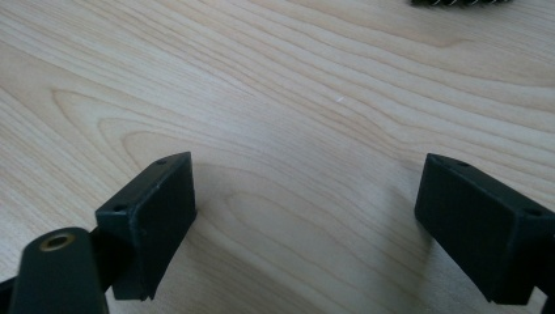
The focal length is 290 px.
The point at (x=147, y=207) has a depth from the camera of 64 mm.
Seen from the camera, the point at (x=388, y=254) lies at a depth of 94 mm.
Looking at the point at (x=521, y=132) and the point at (x=301, y=32), the camera sits closer to the point at (x=521, y=132).
Looking through the camera, the point at (x=321, y=206) is about 102 mm away.
Comparing the point at (x=537, y=26) and the point at (x=88, y=143), the more distant object is the point at (x=537, y=26).
